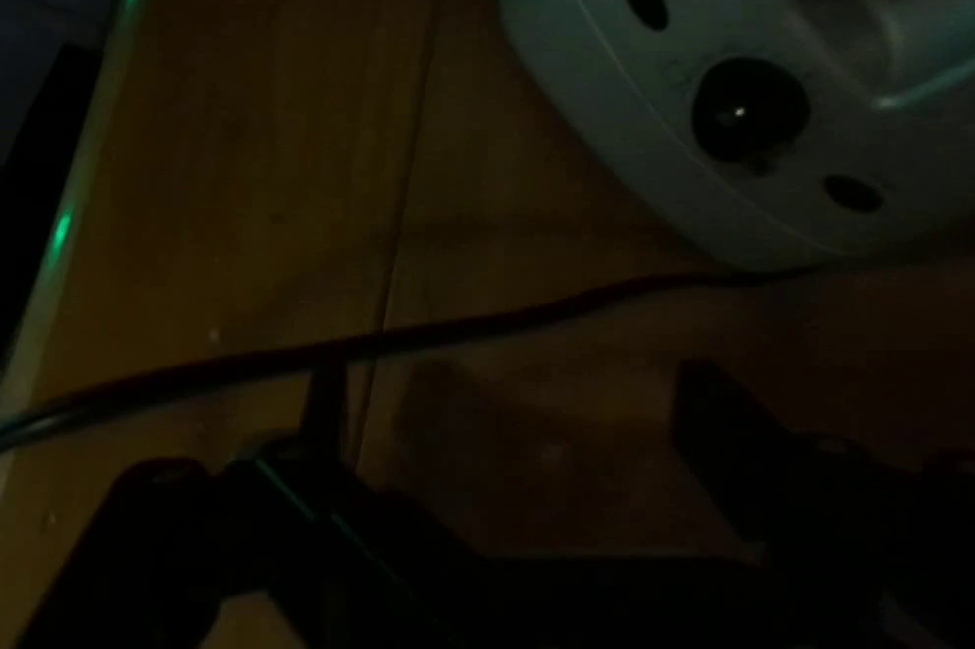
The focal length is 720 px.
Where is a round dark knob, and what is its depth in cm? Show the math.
Position in the image: (752, 106)
Edge pixels: (724, 61), (768, 152)
Size in pixels = √((768 − 724)² + (152 − 61)²) = 101 px
Physical size ≈ 2.5 cm
Depth = focal length × physical size ÷ size in pixels = 720 × 2.5 ÷ 101 = 17.8 cm
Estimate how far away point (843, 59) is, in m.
0.16
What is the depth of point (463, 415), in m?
0.20
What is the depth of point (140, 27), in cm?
19.0
